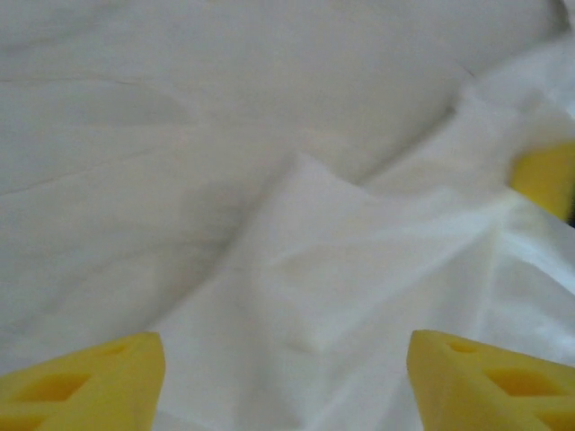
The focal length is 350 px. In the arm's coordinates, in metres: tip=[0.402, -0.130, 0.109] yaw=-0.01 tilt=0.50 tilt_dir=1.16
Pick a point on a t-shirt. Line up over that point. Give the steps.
T-shirt: pixel (341, 269)
Spot straight below the gripper: (248, 287)
Offset right in the image ≈ 0.049 m
Offset up in the image ≈ 0.007 m
Image right, in the arm's axes = (cos(yaw), sin(yaw)) = (cos(-0.01), sin(-0.01)) = (1.000, -0.010)
Image up, in the arm's axes = (-sin(yaw), cos(yaw)) = (0.010, 1.000)
Move = offset right × image right + offset up × image up = 0.049 × (1.000, -0.010) + 0.007 × (0.010, 1.000) = (0.049, 0.007) m
New position = tip + move = (0.402, -0.130) + (0.049, 0.007) = (0.451, -0.123) m
Distance to move = √(0.049² + 0.007²) = 0.049 m
Lined up already (within 0.02 m)? 0.049 ≥ 0.02, so no
